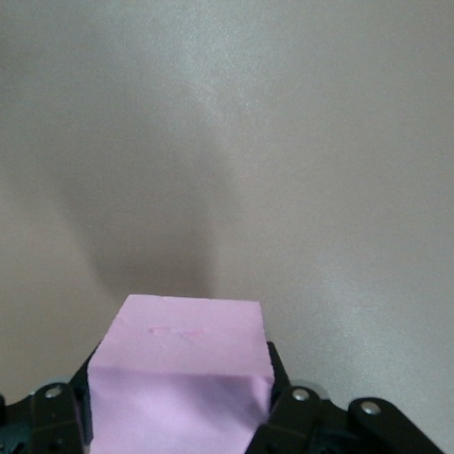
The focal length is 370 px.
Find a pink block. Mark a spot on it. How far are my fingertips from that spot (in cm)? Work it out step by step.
Where the fingertips would meet: pixel (187, 369), depth ≈ 16.4 cm
Pink block: pixel (181, 374), depth ≈ 11.5 cm
Forward = object depth − fingertip depth = 11.5 − 16.4 = -4.9 cm
Right of the fingertips ≈ 0.1 cm
Down from the fingertips ≈ -1.7 cm
Total distance = √(forward² + right² + down²) = √((-4.9)² + 0.1² + (-1.7)²) = 5.2 cm
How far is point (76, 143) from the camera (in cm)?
23.6
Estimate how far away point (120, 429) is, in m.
0.12
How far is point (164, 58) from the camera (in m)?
0.23
